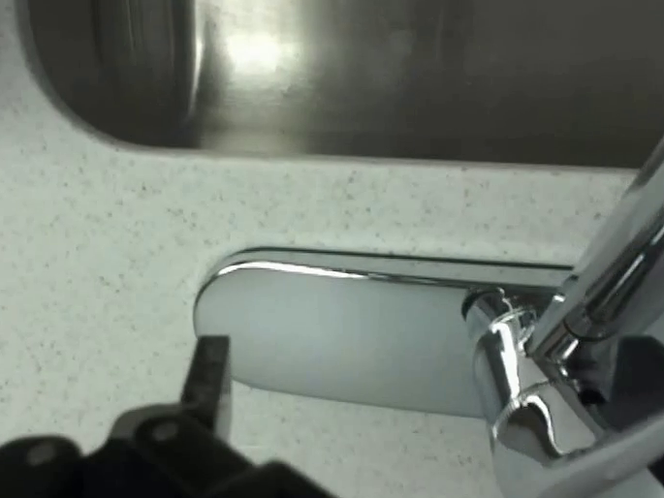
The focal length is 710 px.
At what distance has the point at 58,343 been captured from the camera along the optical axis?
0.289 metres

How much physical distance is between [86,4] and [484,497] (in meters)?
0.279

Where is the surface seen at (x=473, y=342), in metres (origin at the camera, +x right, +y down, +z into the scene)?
(0.051, 0.034, 0.262)

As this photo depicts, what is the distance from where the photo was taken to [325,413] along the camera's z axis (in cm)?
29.3

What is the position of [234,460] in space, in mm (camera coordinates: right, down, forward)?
(-15, 32, 104)

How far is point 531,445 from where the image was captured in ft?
0.656

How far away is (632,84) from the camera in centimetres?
38.1

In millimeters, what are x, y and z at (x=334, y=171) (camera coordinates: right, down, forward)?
(1, -27, 255)

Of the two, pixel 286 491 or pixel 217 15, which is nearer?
pixel 286 491

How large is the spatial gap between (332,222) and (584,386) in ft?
0.335

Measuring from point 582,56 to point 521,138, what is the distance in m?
0.050

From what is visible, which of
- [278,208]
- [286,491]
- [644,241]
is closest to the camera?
[286,491]

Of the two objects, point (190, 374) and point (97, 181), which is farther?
point (97, 181)

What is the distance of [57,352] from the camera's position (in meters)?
0.291

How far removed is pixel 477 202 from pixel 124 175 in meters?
0.129

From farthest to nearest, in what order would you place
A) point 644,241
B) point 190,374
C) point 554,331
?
point 554,331
point 644,241
point 190,374

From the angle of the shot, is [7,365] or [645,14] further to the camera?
[645,14]

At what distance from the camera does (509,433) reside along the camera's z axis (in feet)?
0.690

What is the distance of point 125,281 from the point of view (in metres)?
0.277

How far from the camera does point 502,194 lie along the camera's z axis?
25.5 cm

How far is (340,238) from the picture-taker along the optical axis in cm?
26.5

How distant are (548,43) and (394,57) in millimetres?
79

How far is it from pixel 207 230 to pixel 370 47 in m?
0.168
